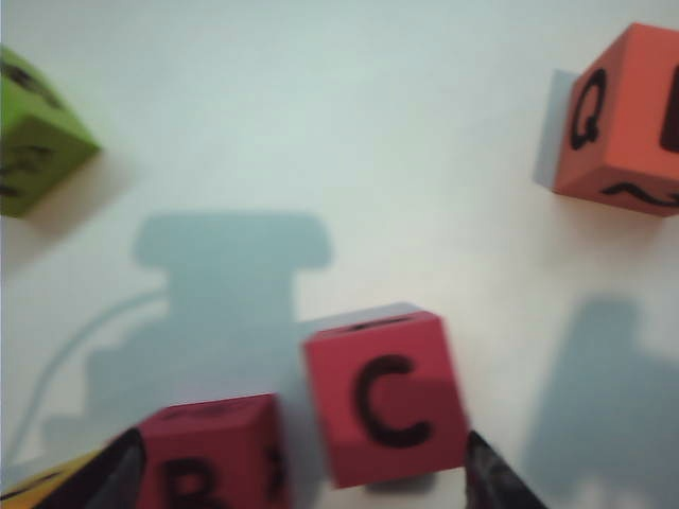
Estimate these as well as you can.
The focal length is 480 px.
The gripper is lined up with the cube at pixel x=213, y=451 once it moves four centimetres left and six centimetres down.
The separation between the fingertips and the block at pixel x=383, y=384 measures seven centimetres.
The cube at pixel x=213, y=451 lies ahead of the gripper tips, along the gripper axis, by five centimetres.
